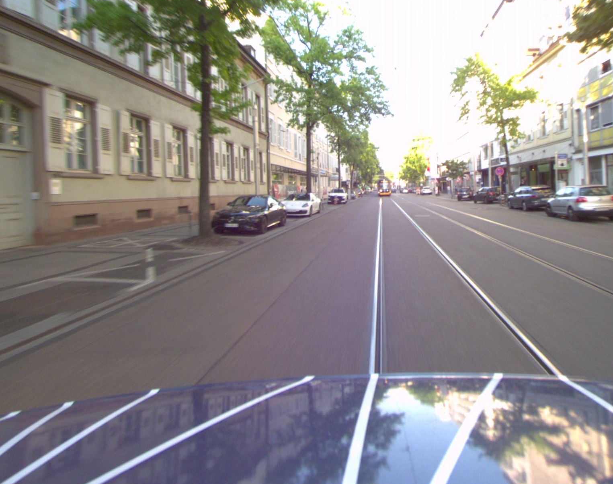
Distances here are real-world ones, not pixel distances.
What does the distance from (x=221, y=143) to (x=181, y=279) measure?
1592cm

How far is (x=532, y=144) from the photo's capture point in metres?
28.4

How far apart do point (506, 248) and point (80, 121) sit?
14.0 meters

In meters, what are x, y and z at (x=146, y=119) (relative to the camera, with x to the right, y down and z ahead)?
(-6.27, -5.10, 15.84)

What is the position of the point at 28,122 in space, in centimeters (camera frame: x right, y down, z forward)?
(-745, -342, 1141)

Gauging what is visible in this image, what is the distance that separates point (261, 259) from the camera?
9747 mm

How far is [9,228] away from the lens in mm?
11421

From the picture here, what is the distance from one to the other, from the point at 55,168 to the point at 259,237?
624cm

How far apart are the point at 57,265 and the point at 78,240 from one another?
10.6 ft

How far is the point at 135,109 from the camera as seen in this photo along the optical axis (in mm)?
15203

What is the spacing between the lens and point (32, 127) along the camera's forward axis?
37.5 feet

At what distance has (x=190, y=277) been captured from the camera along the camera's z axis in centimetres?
840

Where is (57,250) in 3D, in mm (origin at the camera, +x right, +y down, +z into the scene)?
(-6791, 82, 12048)

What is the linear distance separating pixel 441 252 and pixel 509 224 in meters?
6.62

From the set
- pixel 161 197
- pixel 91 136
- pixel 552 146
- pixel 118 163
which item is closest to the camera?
pixel 91 136

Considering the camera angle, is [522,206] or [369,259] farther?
[522,206]

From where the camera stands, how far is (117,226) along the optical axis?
14526mm

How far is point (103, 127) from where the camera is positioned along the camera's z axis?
13612 mm

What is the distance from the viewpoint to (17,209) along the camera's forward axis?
455 inches

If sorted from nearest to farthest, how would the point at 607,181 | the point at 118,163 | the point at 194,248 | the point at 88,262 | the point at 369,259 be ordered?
the point at 369,259
the point at 88,262
the point at 194,248
the point at 118,163
the point at 607,181

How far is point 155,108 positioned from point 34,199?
6574 millimetres

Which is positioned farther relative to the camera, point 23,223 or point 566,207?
point 566,207

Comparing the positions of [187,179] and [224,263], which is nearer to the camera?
[224,263]
